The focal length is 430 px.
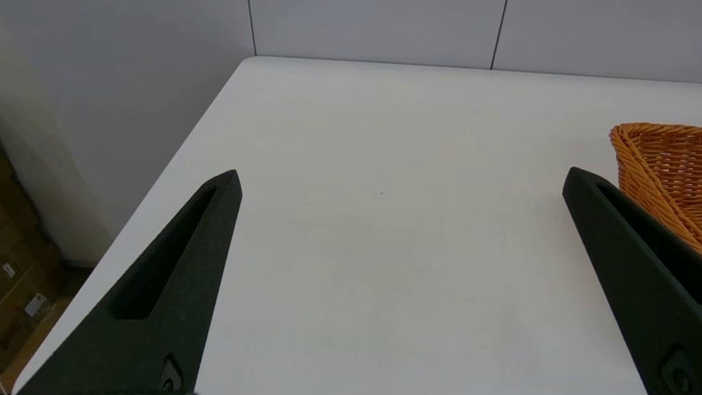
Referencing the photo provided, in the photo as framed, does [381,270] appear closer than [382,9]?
Yes

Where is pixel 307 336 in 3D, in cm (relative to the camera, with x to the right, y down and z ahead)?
(-3.1, 10.3, 32.0)

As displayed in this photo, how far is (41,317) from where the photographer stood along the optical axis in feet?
3.463

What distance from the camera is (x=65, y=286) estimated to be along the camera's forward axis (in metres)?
1.112

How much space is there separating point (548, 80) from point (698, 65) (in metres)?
0.243

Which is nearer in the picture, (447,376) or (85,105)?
(447,376)

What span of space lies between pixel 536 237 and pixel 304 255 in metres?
0.221

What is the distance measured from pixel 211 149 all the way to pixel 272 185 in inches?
3.83

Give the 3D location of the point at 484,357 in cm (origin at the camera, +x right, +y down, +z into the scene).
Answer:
(9.9, 11.9, 31.1)

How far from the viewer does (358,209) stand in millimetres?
426

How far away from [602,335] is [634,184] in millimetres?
132

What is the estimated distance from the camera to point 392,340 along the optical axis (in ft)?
1.052

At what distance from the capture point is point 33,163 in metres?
0.866

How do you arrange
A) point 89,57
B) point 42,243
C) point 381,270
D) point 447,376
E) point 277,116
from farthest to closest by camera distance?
1. point 42,243
2. point 89,57
3. point 277,116
4. point 381,270
5. point 447,376

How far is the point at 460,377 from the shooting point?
11.83 inches

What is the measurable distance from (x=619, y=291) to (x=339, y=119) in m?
0.477

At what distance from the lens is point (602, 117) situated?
1.913 ft

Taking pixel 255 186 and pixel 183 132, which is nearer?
pixel 255 186

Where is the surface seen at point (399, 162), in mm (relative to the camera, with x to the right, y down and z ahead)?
(55, -40, 487)

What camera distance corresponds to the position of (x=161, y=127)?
77.7 centimetres

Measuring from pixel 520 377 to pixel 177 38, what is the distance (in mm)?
649

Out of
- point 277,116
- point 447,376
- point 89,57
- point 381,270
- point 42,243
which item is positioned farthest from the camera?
point 42,243

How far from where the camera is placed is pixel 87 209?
936mm
